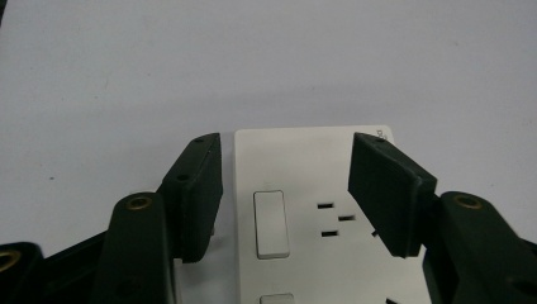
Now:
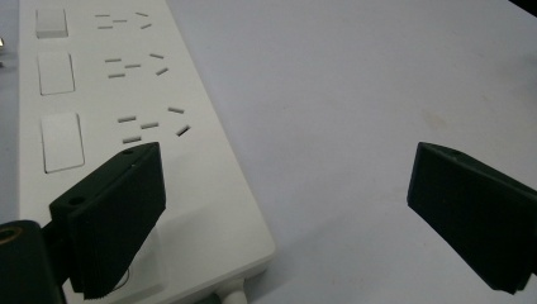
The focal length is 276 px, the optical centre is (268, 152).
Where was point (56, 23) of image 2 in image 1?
[276, 225]
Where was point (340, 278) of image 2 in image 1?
out of view
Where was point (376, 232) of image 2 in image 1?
out of view
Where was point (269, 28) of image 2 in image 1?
[518, 180]
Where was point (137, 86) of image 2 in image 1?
out of view
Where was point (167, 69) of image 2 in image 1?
out of view
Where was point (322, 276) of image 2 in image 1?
out of view
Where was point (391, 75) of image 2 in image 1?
out of view
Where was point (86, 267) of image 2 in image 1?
on the gripper
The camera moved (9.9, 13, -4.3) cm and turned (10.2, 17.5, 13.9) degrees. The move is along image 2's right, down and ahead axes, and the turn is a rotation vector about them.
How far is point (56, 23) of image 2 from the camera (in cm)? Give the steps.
Same point in image 1: (276, 225)
Lens distortion: small
With the camera's turn undone = (276, 225) rotated by (-10.2, -17.5, -13.9) degrees = (214, 290)
Shift in y = 290 - 23 = 267 px
Pixels from centre = 290 - 152 = 138 px
Depth = (focal length * move down - pixels from centre * move ahead) / shift = (276 * 13 - 138 * (-4.3)) / 267 = (3588 - (-593.4)) / 267 = 4181.4 / 267 = 15.7 cm
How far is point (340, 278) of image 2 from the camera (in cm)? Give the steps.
Same point in image 1: out of view, so can't triangulate
Depth by eye: about 13.5 cm
